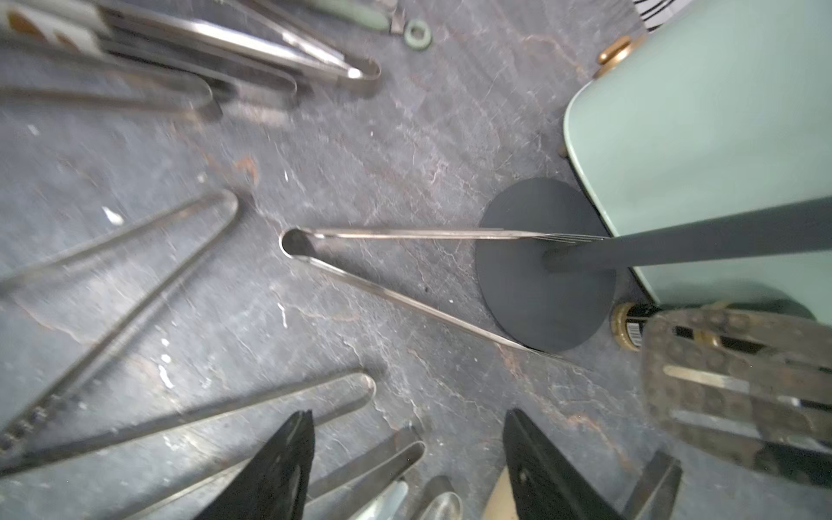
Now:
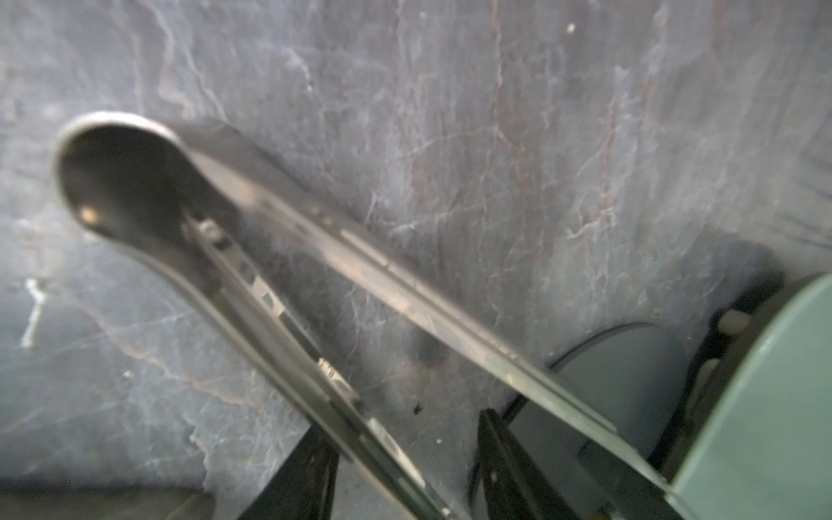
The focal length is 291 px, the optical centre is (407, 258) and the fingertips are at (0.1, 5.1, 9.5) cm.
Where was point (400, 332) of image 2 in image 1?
[391, 260]
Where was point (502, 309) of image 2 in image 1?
[428, 226]
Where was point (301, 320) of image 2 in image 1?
[353, 276]
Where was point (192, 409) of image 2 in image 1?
[338, 330]
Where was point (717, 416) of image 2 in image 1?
[592, 189]
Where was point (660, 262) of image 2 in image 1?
[489, 158]
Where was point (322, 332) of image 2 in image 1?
[363, 276]
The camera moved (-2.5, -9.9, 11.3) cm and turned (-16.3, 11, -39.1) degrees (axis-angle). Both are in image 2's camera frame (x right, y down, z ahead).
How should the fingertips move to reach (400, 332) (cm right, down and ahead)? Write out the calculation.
Same point in image 1: (391, 260)
Lens distortion: small
With the camera's turn undone = (391, 260) rotated by (16.3, -11, 39.1) degrees = (367, 149)
Parallax in y = 149 - 332 = -183 px
Pixels from centre = 149 - 258 = -109 px
Depth = (focal length × move down - pixels from centre × move ahead) / parallax = (291 × (-9.9) - (-109) × 11.3) / (-183) = (-2880.9 - (-1231.7)) / (-183) = -1649.2 / (-183) = 9.0 cm
Right of the camera ≈ -0.2 cm
Down from the camera ≈ 2.1 cm
Offset = (right, down, depth) - fingertips = (-0.2, 2.1, 9.0) - (0.1, 5.1, 9.5) = (-0.3, -3.0, -0.5) cm
If I closed now, would that point be between the fingertips? no
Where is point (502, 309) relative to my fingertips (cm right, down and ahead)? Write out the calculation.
Same point in image 1: (428, 226)
Lens distortion: small
With the camera's turn undone = (428, 226) rotated by (16.3, -11, 39.1) degrees = (421, 147)
Parallax in y = 147 - 309 = -162 px
Pixels from centre = 147 - 258 = -111 px
Depth = (focal length × move down - pixels from centre × move ahead) / parallax = (291 × (-9.9) - (-111) × 11.3) / (-162) = (-2880.9 - (-1254.3)) / (-162) = -1626.6 / (-162) = 10.0 cm
Right of the camera ≈ 3.3 cm
Down from the camera ≈ 1.6 cm
Offset = (right, down, depth) - fingertips = (3.3, 1.6, 10.0) - (0.1, 5.1, 9.5) = (3.2, -3.5, 0.5) cm
If I closed now, would that point be between the fingertips? no
